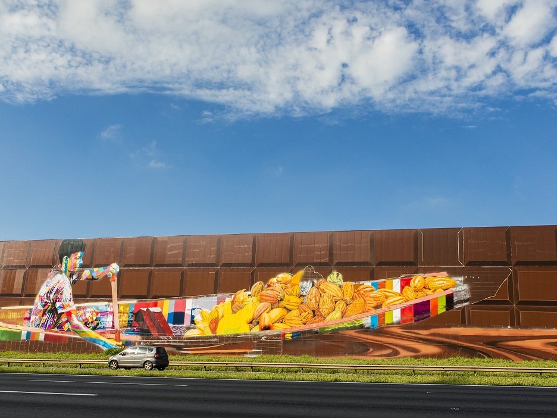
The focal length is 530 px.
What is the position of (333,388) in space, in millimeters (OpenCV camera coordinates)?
(1757, 5740, 16839)

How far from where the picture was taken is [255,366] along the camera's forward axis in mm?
29613

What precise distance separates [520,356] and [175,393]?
990 inches

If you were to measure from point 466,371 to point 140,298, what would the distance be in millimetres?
24752

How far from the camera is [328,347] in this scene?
34890mm

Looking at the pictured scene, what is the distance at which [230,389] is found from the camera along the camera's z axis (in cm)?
1632

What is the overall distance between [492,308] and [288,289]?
1334 cm

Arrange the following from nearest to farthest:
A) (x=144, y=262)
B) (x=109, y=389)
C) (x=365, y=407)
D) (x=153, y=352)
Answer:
(x=365, y=407)
(x=109, y=389)
(x=153, y=352)
(x=144, y=262)

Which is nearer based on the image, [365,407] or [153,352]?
[365,407]

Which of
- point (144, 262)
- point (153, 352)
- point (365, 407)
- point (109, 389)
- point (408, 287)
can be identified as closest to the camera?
point (365, 407)

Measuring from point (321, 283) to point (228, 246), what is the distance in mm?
7850

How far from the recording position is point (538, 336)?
32.1 meters

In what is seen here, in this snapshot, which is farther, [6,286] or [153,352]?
[6,286]

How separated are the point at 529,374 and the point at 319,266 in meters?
15.3

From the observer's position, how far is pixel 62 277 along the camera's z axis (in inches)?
1712

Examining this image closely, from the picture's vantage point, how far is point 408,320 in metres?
34.1

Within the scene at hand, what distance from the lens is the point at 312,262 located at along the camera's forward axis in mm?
37186

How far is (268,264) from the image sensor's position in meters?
38.3

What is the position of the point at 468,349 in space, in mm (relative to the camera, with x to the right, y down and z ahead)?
(11698, 8672, 32622)

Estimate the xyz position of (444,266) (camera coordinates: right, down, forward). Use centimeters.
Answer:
(1083, 377, 3451)

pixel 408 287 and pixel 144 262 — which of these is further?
pixel 144 262

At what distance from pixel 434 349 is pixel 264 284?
12279 mm

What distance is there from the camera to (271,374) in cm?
2346
